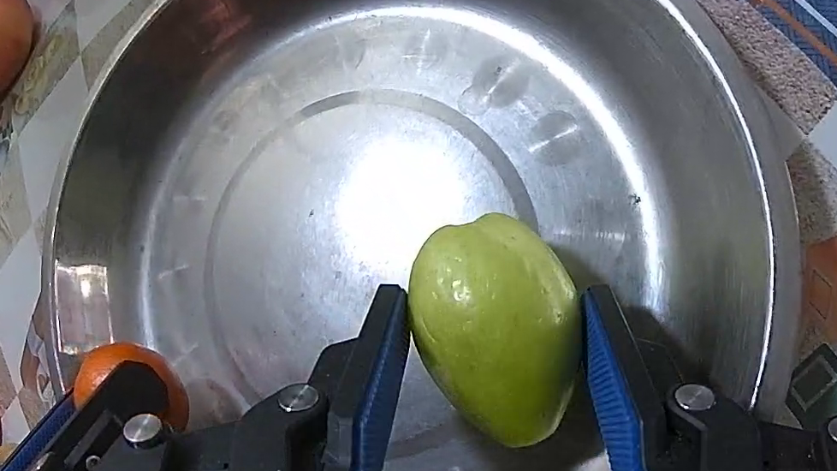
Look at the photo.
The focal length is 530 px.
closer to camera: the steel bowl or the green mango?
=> The green mango.
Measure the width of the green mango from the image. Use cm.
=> Roughly 3.7 cm.
